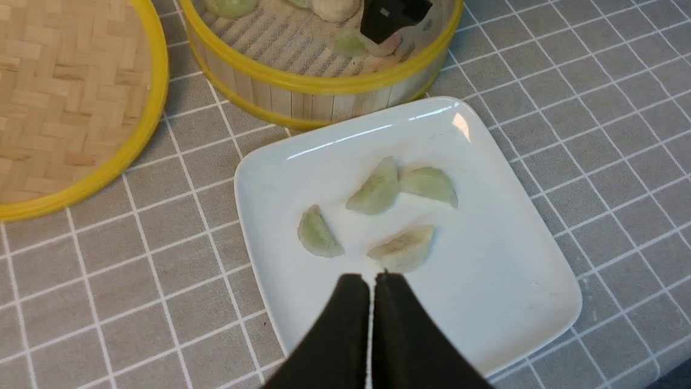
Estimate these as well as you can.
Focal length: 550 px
Test: the pale green dumpling near (317,238) width greater than 0.01 m?
[A] Yes [B] No
-> [A]
Say how far the plate near (495,287) is from the basket near (300,101).
[A] 0.459 m [B] 0.222 m [C] 0.948 m
-> [B]
How long is the pale green dumpling near (317,238) in actual size?
[A] 0.025 m [B] 0.109 m [C] 0.067 m [D] 0.041 m
-> [D]
Could you estimate how far the pale green dumpling near (317,238) is from the camera?
[A] 0.435 m [B] 0.737 m
-> [A]
